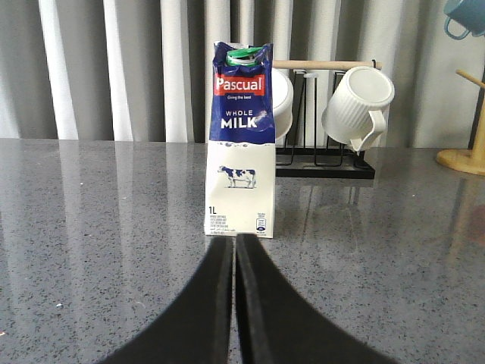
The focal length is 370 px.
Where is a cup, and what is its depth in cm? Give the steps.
Pixel: (352, 117)
Edges: (342, 143), (380, 72)
Size in the image = √((380 - 342)² + (143 - 72)²) = 81 px
True size ≈ 11.8 cm
Depth = focal length × true size / size in the image = 370 × 11.8 / 81 = 53.9 cm
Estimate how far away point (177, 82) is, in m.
0.74
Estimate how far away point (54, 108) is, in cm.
76.9
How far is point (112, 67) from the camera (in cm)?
73.3
